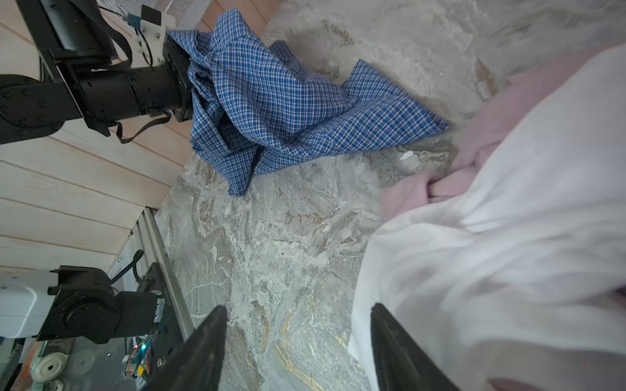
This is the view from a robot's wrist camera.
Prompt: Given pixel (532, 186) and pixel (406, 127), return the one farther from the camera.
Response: pixel (406, 127)

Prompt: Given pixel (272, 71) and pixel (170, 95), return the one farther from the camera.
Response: pixel (170, 95)

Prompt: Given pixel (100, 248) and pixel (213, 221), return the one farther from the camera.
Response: pixel (100, 248)

